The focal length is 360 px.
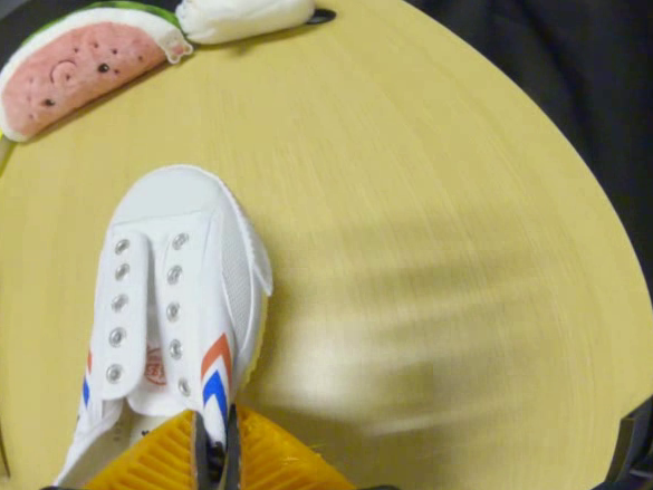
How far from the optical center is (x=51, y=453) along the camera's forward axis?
177 mm

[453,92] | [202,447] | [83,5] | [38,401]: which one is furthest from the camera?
[83,5]

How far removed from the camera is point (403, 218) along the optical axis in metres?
0.242

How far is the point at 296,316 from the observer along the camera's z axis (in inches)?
8.64

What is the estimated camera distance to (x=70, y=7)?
1.291 feet

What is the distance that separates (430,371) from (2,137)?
61.0 cm

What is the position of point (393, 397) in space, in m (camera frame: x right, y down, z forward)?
(0.044, 0.098, 0.187)

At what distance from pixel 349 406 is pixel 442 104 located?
282mm

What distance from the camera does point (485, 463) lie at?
156 mm

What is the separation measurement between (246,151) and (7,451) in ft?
1.322

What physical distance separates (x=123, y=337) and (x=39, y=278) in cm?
23.0

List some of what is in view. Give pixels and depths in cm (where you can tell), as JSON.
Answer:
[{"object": "white canvas shoe", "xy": [174, 286]}, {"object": "plush watermelon slice", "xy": [79, 68], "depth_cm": 31.3}, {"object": "wooden table", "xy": [453, 208], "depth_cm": 24.0}]

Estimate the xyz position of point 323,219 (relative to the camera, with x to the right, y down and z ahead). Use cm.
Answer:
(-0.2, -2.0, 25.0)

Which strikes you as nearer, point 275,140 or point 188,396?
point 188,396

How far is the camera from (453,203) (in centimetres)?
24.1

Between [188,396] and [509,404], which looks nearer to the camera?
[188,396]

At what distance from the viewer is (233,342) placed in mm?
132

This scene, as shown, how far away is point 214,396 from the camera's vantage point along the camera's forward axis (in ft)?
0.385
